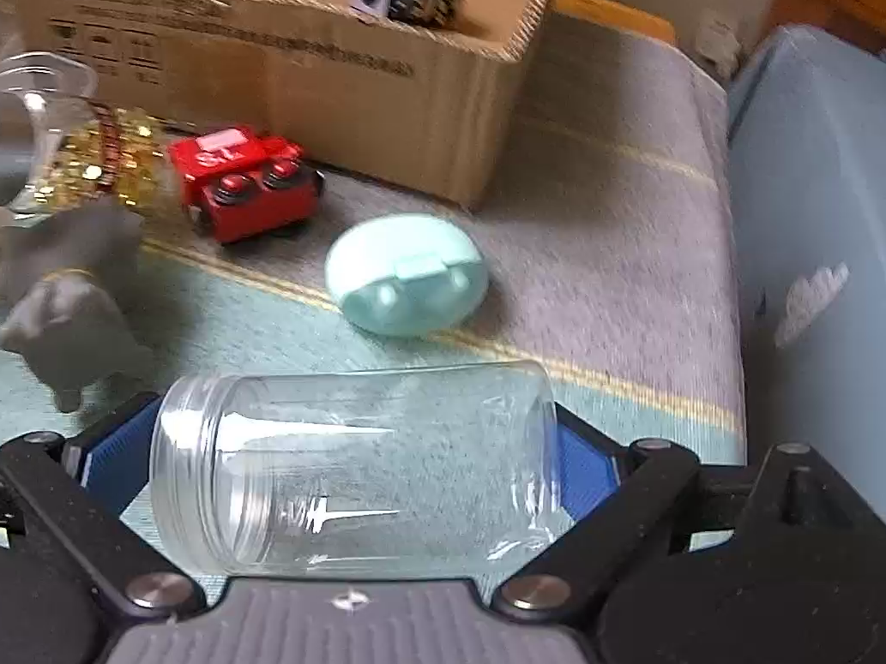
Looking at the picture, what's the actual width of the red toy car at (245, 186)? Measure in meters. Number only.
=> 0.051
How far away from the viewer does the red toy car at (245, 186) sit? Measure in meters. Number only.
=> 0.235
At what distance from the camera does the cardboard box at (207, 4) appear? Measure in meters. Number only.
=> 0.241
